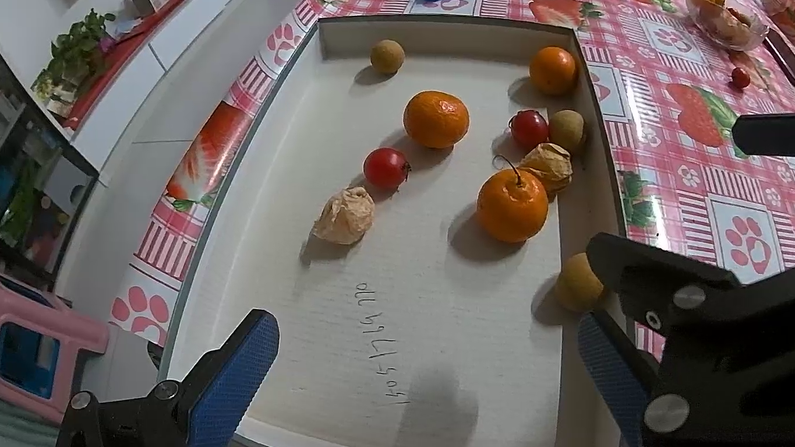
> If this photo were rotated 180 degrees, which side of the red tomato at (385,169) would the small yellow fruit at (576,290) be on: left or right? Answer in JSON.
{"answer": "left"}
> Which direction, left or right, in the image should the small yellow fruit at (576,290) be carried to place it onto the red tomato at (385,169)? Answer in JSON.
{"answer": "left"}
